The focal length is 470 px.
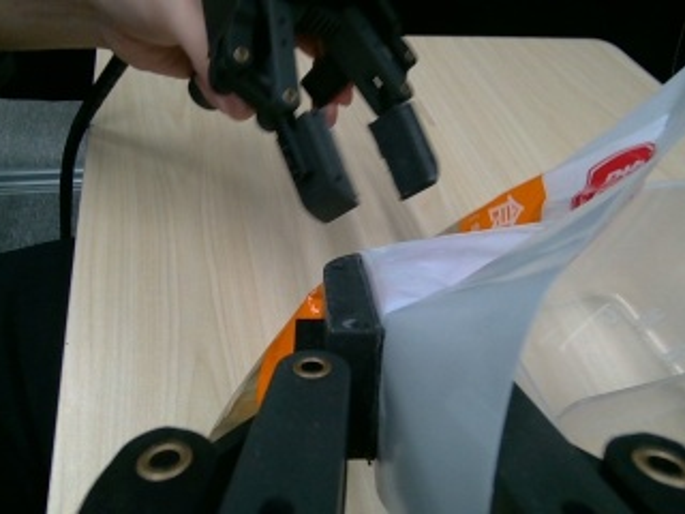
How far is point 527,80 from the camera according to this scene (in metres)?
0.507

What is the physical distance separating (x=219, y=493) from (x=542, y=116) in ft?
1.601

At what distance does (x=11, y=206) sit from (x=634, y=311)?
1303 mm

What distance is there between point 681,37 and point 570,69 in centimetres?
99.4

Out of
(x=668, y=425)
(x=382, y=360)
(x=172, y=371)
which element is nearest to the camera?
(x=382, y=360)

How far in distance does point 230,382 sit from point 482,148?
29.6 cm

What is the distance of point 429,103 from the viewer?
0.447 m

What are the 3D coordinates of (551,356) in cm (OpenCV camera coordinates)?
(12.4, 5.9, 28.4)

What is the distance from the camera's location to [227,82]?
0.548ft

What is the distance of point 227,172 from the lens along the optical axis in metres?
0.341

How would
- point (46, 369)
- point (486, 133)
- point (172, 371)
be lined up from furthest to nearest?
1. point (486, 133)
2. point (46, 369)
3. point (172, 371)

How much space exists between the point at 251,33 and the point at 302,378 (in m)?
0.149

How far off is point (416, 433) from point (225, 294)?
0.224 m

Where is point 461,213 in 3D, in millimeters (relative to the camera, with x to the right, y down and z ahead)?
(89, -33, 356)

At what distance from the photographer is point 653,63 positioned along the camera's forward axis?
1.293 m

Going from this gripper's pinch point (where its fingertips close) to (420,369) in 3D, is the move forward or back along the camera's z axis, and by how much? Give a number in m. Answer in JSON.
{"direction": "back", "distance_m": 0.044}

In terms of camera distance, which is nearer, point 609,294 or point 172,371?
point 172,371

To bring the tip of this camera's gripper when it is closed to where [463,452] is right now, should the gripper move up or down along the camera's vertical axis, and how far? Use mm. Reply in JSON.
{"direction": "down", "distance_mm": 18}

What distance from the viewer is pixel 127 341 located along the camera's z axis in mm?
245

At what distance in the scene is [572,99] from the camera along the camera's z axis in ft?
1.623

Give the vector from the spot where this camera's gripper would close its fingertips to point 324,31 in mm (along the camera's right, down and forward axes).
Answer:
(-11, -110, 100)

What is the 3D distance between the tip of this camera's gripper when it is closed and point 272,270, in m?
0.186

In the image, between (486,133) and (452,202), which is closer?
(452,202)

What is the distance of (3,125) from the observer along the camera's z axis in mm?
1208

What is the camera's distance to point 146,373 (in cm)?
23.7

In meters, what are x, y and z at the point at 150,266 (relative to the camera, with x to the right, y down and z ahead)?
(-0.117, 0.006, 0.278)

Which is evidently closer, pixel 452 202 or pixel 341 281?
pixel 341 281
